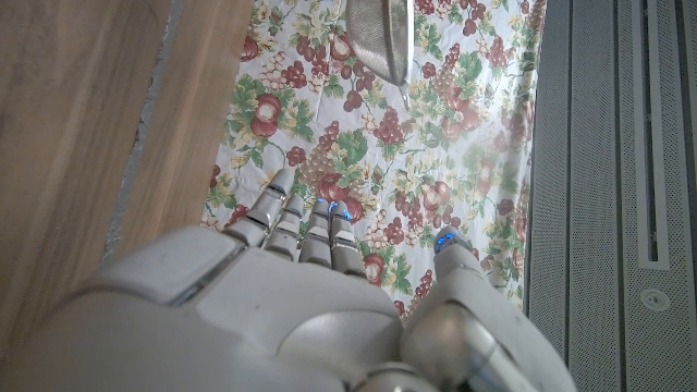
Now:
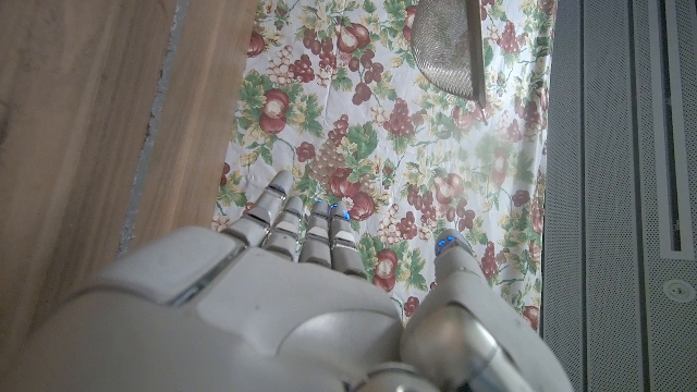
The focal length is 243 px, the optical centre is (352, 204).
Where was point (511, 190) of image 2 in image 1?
[496, 198]
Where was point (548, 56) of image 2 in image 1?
[534, 70]
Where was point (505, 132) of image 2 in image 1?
[492, 142]
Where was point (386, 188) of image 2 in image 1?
[374, 194]
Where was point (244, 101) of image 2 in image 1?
[236, 105]
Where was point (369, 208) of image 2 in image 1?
[357, 213]
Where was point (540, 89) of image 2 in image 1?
[526, 102]
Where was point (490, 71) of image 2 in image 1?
[478, 83]
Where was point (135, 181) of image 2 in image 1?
[123, 184]
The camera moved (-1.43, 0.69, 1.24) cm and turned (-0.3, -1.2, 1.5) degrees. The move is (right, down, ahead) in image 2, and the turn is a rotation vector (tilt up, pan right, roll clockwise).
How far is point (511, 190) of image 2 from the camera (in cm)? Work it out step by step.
Match in image 1: (496, 198)
Lens distortion: small
Corrected for the turn = (496, 198) rotated by (0.3, 1.2, -1.5) degrees = (503, 193)
Parallax in x = 503 − 511 = -8 px, too small to triangulate
Depth by eye ≈ 66.8 cm
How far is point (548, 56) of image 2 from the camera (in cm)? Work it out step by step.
Match in image 1: (534, 70)
Lens distortion: small, but non-square pixels can throw off triangulation
Depth by eye ≈ 70.6 cm
